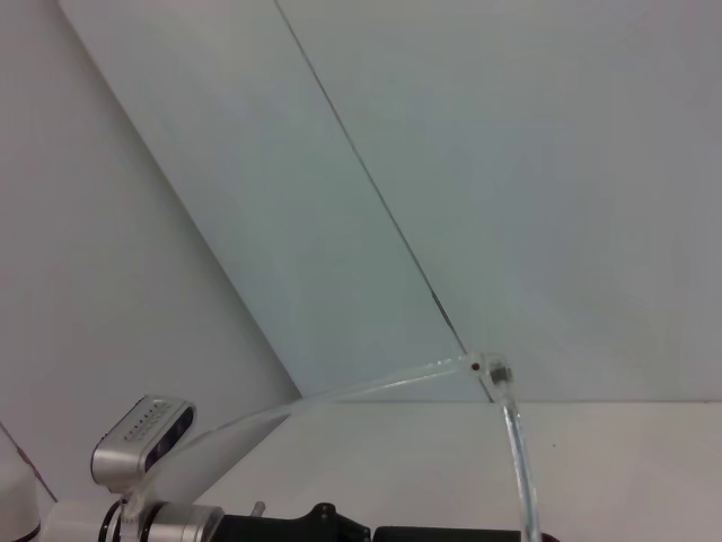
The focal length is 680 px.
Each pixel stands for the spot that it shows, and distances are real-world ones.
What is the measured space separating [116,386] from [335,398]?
12.22 inches

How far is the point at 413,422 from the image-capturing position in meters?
0.861

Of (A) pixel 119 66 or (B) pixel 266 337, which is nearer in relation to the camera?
(A) pixel 119 66

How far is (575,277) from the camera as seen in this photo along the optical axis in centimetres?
63.9

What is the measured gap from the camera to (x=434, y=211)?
709mm

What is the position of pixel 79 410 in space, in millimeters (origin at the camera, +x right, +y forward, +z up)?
(-385, 918, -183)

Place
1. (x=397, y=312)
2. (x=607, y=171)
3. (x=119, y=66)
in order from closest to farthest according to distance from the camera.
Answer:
(x=607, y=171) → (x=397, y=312) → (x=119, y=66)

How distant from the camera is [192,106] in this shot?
0.890 meters

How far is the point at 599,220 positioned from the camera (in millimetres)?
590

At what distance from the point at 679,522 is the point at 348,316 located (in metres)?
0.495

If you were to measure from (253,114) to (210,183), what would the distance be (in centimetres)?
17.9

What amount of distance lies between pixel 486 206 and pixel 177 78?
0.457 meters

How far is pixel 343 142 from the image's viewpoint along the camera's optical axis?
0.743 meters

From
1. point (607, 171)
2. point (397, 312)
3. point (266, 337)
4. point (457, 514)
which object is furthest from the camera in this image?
point (266, 337)

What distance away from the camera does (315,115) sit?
749 mm

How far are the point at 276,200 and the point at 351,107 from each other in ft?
0.711

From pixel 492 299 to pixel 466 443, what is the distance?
0.166 metres

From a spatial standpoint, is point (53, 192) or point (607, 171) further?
point (53, 192)

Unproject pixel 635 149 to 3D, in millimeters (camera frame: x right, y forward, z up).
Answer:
(207, 535, 96)

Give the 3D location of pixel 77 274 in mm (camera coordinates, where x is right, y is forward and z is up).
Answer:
(-397, 940, -3)

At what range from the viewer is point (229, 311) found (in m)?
1.079

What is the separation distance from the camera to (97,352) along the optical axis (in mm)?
943

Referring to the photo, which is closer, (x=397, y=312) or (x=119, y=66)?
(x=397, y=312)
